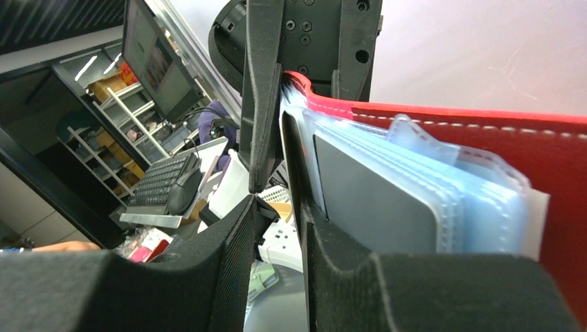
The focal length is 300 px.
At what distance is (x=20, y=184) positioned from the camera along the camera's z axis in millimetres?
3244

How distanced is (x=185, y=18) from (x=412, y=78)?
1.549 ft

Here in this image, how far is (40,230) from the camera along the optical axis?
135.25 inches

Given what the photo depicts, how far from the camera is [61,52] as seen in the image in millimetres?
3757

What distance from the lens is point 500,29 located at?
0.47m

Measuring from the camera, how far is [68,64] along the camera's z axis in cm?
388.6

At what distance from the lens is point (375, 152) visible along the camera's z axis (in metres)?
0.09

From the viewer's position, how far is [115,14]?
13.212ft

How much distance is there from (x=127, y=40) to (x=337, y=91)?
64.0cm

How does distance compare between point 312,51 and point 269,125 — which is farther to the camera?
point 312,51

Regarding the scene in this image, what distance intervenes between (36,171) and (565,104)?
4.40 m

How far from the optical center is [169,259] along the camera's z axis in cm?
7.1

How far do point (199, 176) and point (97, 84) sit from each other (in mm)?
4158

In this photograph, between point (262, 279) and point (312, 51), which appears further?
point (262, 279)

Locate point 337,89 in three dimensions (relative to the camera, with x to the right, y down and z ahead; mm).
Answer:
(24, -38, 153)

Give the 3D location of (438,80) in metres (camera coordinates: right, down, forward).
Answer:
(0.270, -0.153, 0.540)

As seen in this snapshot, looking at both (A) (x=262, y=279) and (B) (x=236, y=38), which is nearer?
(B) (x=236, y=38)
